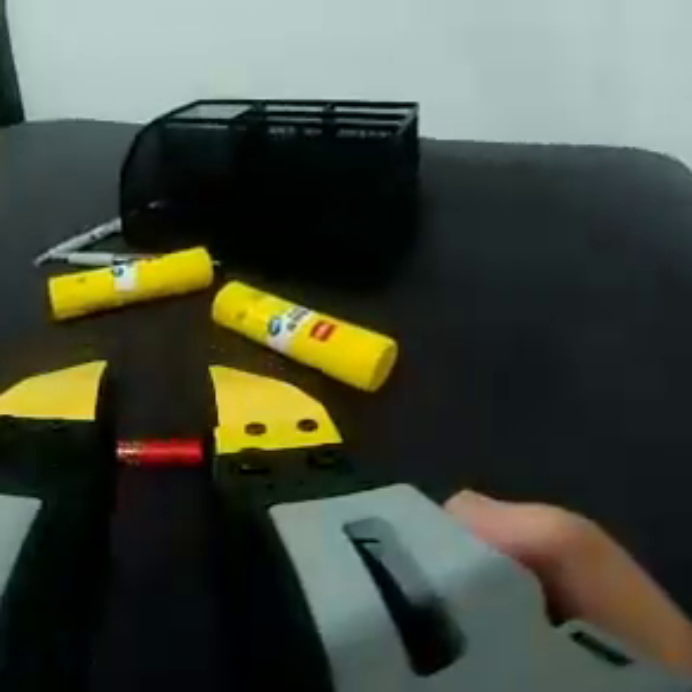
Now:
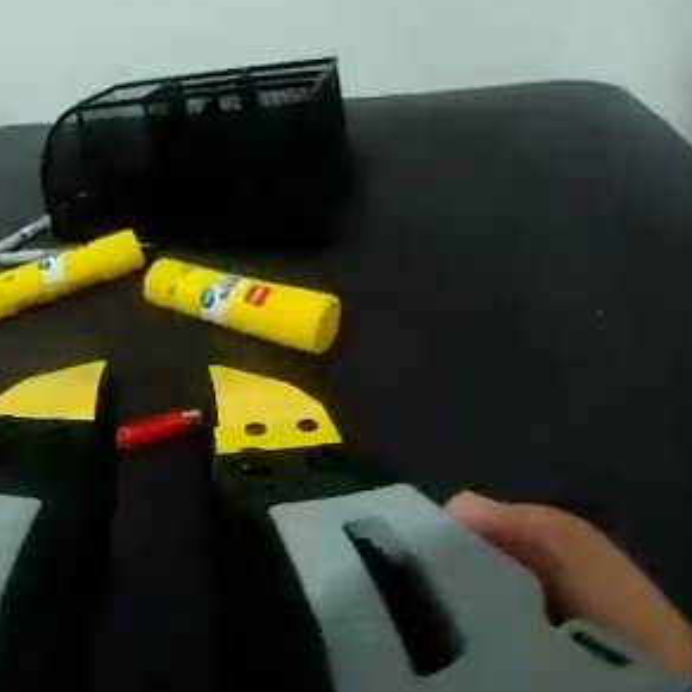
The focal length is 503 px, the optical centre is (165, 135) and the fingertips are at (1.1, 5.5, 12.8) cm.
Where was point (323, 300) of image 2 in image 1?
[382, 342]
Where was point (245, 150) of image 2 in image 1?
[321, 183]
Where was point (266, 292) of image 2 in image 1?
[331, 328]
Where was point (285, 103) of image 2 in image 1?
[364, 142]
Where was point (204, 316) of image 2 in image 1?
[269, 343]
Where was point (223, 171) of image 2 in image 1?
[299, 201]
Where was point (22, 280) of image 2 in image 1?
[94, 284]
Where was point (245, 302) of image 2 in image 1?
[310, 335]
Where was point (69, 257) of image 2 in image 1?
[143, 267]
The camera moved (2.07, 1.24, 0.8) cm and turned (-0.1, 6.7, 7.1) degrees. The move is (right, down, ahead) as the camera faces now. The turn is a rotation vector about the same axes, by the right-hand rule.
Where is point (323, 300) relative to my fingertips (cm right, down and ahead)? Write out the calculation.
Same point in image 1: (382, 342)
Lens distortion: too large to triangulate
Depth ≈ 21.6 cm
Right of the camera ≈ 7.3 cm
Down from the camera ≈ 7.6 cm
Offset = (right, down, depth) - fingertips = (7.3, 7.6, 21.6) - (1.1, 5.5, 12.8) = (6.2, 2.1, 8.8) cm
Between the fingers? no
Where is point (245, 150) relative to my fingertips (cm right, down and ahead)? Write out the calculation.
Same point in image 1: (321, 183)
Lens distortion: too large to triangulate
Depth ≈ 37.7 cm
Right of the camera = (x - centre x) * depth / focal length = (245 - 165) * 37.7 / 503 = 6.0 cm
Down from the camera = (y - centre y) * depth / focal length = (150 - 135) * 37.7 / 503 = 1.1 cm
Offset = (right, down, depth) - fingertips = (6.0, 1.1, 37.7) - (1.1, 5.5, 12.8) = (4.9, -4.4, 24.9) cm
Between the fingers? no
